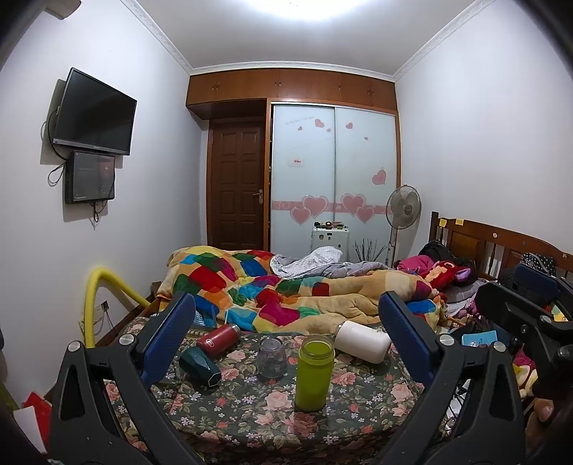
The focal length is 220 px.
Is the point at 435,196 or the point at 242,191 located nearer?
the point at 435,196

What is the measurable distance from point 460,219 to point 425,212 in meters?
0.585

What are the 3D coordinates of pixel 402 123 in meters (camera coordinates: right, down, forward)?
(1.348, -1.256, 2.095)

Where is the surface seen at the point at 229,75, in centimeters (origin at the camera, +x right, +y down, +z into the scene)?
(-69.4, -185.5, 208.3)

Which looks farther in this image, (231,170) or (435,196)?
(231,170)

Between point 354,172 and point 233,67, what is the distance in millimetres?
1915

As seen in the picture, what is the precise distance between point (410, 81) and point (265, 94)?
1.653 m

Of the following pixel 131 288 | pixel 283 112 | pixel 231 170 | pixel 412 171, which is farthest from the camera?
pixel 231 170

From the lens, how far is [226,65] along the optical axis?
2023 mm

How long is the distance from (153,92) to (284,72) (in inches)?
57.77

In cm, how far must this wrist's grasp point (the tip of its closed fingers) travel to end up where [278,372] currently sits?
41.2

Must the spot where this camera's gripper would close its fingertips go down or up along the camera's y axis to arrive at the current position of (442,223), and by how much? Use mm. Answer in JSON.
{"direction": "up", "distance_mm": 96}

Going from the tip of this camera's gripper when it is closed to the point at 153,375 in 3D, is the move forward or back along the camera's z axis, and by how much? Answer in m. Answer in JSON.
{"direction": "back", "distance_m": 0.067}

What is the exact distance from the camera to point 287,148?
2.286m

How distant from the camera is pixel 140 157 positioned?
4.788 feet

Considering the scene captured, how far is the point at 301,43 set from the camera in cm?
161.8

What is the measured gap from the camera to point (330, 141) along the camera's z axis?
2262mm

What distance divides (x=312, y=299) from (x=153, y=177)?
174.3 cm

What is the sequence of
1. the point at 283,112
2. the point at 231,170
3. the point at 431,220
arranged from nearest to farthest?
the point at 431,220 < the point at 283,112 < the point at 231,170

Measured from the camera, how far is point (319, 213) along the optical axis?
2388mm

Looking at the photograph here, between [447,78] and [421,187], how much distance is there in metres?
1.121

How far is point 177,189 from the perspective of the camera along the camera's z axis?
224.4 centimetres

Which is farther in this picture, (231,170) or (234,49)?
(231,170)

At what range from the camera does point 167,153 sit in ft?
6.290

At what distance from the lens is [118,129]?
1.033 m

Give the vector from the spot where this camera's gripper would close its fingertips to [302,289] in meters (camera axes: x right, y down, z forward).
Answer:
(0.072, 0.243, 0.890)

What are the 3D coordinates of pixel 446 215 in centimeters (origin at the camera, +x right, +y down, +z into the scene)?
(131.2, -12.8, 146.4)
